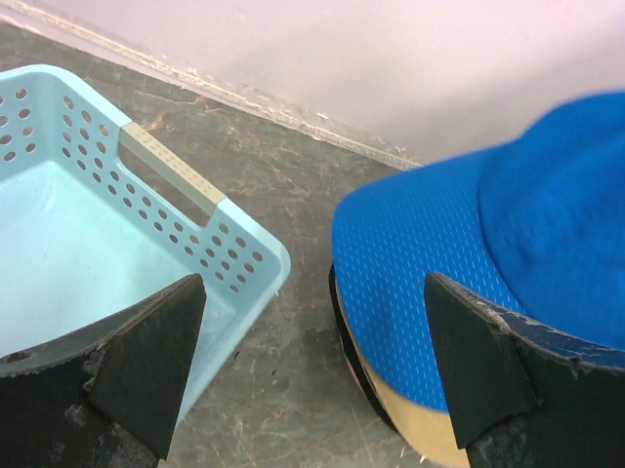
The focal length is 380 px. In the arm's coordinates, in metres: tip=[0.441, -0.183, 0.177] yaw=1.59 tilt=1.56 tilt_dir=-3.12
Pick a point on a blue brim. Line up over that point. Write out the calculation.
Blue brim: at (408, 224)
Where the gripper would land: (203, 393)
Error right in the image ≈ 0.062 m
Error up in the image ≈ 0.058 m
Image right, in the arm's axes = (cos(yaw), sin(yaw)) = (cos(1.59), sin(1.59)) = (-0.019, 1.000)
Image up, in the arm's axes = (-sin(yaw), cos(yaw)) = (-1.000, -0.019)
Move = error right × image right + error up × image up = 0.062 × (-0.019, 1.000) + 0.058 × (-1.000, -0.019) = (-0.059, 0.061) m
Target = tip + move = (0.441, -0.183) + (-0.059, 0.061) = (0.382, -0.122) m
Distance to move = √((-0.059)² + 0.061²) = 0.085 m
Already lined up (within 0.02 m)? 0.085 ≥ 0.02, so no
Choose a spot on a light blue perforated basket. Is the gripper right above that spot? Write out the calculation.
Light blue perforated basket: at (85, 228)
Where the gripper would land: (203, 393)
Error right in the image ≈ -0.108 m
Error up in the image ≈ 0.100 m
Image right, in the arm's axes = (cos(yaw), sin(yaw)) = (cos(1.59), sin(1.59)) = (-0.019, 1.000)
Image up, in the arm's axes = (-sin(yaw), cos(yaw)) = (-1.000, -0.019)
Move = error right × image right + error up × image up = -0.108 × (-0.019, 1.000) + 0.100 × (-1.000, -0.019) = (-0.098, -0.110) m
Target = tip + move = (0.441, -0.183) + (-0.098, -0.110) = (0.343, -0.293) m
Distance to move = √((-0.098)² + (-0.110)²) = 0.147 m
Lined up (within 0.02 m)? 0.147 ≥ 0.02, so no
